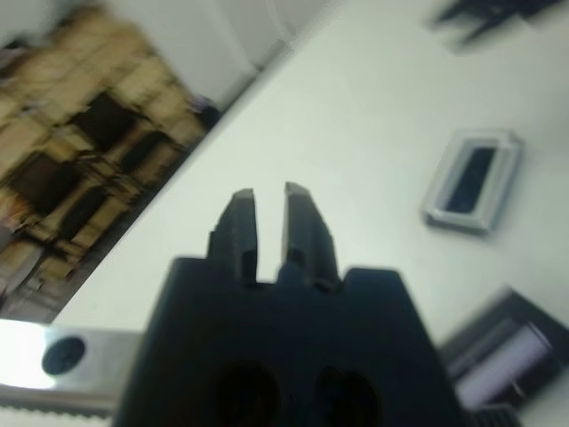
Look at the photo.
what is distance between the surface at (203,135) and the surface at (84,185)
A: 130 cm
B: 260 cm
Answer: A
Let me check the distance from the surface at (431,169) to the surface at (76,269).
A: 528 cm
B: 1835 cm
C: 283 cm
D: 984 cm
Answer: C
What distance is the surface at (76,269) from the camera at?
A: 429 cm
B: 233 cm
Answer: B
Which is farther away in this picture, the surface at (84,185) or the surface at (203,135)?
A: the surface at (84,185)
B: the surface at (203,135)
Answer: B
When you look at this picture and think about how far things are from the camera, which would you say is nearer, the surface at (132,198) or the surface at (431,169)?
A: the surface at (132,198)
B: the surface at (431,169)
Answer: B
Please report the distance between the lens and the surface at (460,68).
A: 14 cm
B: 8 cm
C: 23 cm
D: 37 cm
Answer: D
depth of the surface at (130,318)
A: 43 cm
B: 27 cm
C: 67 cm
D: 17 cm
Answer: A
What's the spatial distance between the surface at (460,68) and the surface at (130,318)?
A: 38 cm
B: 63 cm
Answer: B
